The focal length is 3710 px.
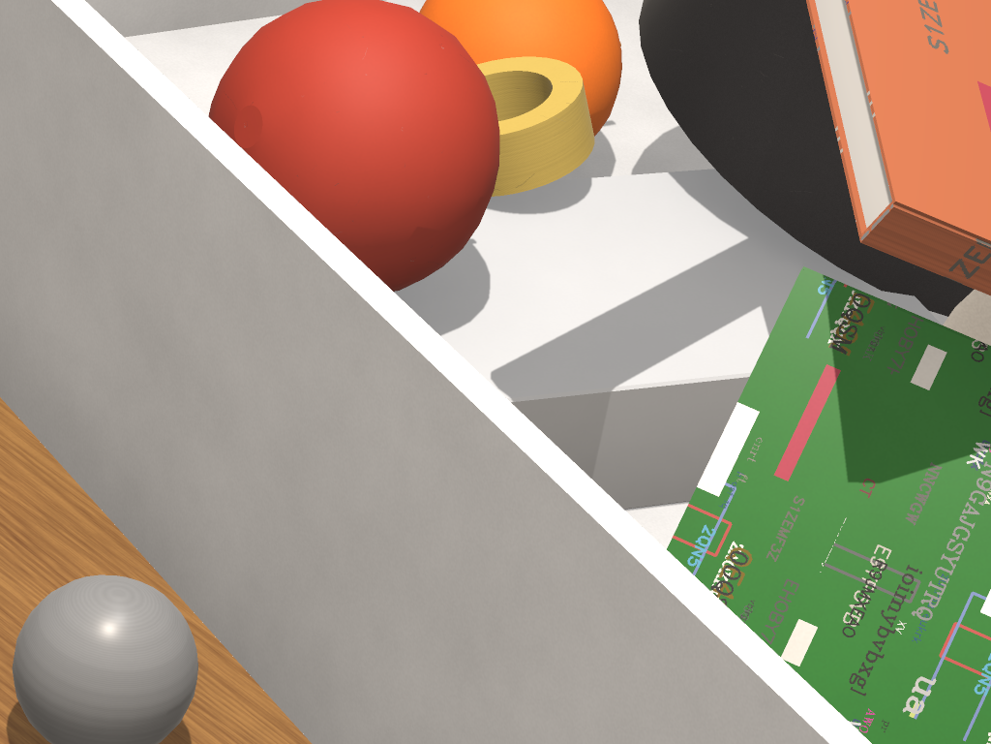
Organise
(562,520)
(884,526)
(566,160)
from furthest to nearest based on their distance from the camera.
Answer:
(566,160), (884,526), (562,520)

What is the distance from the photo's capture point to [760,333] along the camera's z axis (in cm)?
102.9

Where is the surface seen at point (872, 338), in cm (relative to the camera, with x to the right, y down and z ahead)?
(9.3, -0.8, 91.2)

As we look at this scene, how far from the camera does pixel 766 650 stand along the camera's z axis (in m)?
0.77

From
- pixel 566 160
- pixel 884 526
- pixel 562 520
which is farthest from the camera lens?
pixel 566 160

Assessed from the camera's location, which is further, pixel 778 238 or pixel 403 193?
pixel 778 238

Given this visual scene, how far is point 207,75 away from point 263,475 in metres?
0.30

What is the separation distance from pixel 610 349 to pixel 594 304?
0.88 inches

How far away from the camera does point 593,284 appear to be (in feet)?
3.39

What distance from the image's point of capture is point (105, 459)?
3.177 feet

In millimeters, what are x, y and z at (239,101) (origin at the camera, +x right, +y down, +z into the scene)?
(-67, -71, 968)

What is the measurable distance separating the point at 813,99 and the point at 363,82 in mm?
153

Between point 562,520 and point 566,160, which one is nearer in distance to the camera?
point 562,520

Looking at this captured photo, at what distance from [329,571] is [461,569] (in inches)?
2.19

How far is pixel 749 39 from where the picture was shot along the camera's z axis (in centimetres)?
105.3

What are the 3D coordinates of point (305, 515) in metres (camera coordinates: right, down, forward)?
(-0.046, 0.035, 0.894)

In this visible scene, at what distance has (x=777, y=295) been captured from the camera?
3.441 ft

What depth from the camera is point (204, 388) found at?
92.1cm

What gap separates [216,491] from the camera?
925 millimetres

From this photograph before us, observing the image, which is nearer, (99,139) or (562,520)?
(562,520)

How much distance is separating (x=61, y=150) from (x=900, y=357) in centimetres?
22.4

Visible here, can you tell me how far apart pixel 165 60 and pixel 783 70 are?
0.23m

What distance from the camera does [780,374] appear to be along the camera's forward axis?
912 millimetres
